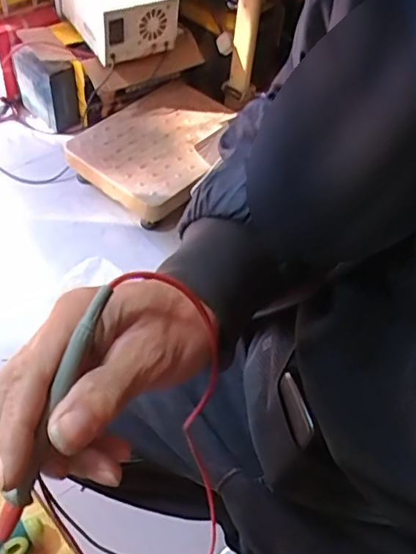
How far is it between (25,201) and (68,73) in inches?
13.61

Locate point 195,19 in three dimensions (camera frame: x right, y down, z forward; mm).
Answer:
(-35, -653, 1467)

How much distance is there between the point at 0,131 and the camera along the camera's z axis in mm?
1499

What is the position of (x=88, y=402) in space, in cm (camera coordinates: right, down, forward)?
(-5.4, 5.7, 24.2)

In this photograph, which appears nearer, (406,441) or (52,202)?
(406,441)

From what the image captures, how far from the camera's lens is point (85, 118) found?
1.44 metres

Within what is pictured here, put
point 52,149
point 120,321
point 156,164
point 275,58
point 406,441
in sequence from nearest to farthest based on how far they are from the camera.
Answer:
point 120,321
point 406,441
point 156,164
point 52,149
point 275,58

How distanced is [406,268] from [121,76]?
1236 millimetres

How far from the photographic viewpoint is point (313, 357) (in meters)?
0.39

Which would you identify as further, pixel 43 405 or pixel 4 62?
pixel 4 62

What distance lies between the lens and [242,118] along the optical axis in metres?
0.42

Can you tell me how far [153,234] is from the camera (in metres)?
1.28

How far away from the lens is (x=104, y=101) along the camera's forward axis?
1.45 m

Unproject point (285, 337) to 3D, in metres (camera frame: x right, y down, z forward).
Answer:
(0.066, 0.052, 0.476)

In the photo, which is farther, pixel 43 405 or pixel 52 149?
pixel 52 149

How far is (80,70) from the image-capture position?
138.6cm

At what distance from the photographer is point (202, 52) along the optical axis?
153.8 cm

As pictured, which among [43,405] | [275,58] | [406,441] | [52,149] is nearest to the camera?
[43,405]

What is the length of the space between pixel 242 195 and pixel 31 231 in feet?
3.40

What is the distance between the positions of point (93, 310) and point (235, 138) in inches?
8.51

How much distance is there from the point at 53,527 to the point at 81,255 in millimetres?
993

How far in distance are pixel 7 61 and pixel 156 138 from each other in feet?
1.43

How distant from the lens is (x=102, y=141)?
1.34 metres
